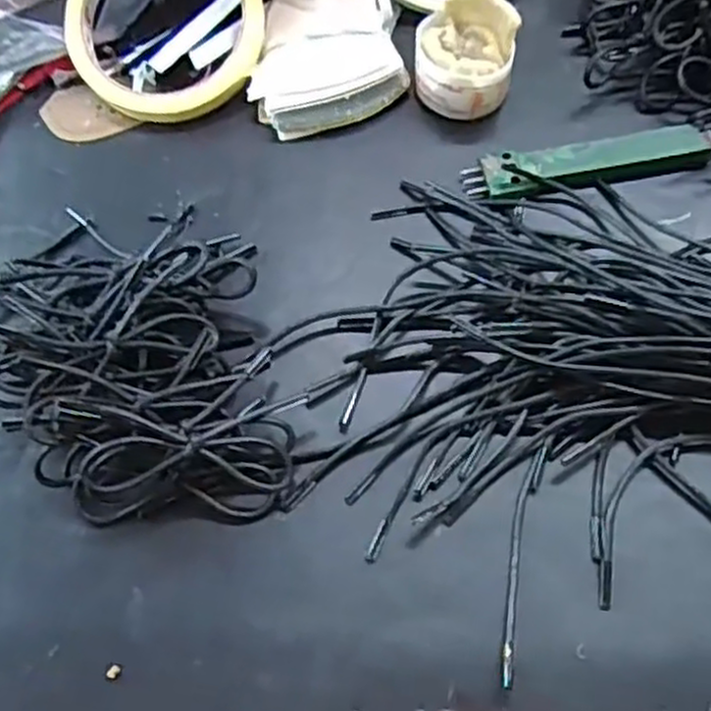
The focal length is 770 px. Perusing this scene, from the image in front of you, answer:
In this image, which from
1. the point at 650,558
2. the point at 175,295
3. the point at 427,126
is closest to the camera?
the point at 650,558

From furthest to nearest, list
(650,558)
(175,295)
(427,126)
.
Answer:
(427,126) > (175,295) > (650,558)

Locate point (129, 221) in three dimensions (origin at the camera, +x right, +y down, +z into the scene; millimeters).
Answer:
(-100, -60, 344)

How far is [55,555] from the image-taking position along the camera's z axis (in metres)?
0.277

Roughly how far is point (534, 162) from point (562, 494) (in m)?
0.148

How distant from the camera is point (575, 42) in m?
0.387

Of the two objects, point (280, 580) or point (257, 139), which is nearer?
point (280, 580)

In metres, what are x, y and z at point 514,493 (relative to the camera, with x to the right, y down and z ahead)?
(0.058, 0.051, 0.281)

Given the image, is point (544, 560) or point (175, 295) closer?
point (544, 560)

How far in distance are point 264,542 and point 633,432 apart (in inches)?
5.58

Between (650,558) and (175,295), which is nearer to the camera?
(650,558)

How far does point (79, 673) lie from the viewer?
0.851 feet

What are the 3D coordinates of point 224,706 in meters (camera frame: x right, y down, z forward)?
(-0.043, 0.116, 0.253)

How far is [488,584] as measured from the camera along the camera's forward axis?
0.875ft

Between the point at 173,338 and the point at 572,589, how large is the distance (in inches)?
6.78

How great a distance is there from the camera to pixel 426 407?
29.6 centimetres

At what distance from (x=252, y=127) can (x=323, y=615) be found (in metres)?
0.227

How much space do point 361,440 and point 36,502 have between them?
12.2cm

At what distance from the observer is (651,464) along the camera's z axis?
11.10 inches

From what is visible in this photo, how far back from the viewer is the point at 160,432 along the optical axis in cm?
27.3

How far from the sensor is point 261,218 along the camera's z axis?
1.128 ft

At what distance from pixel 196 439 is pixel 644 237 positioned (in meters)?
0.205

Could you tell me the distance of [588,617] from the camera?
0.850 ft
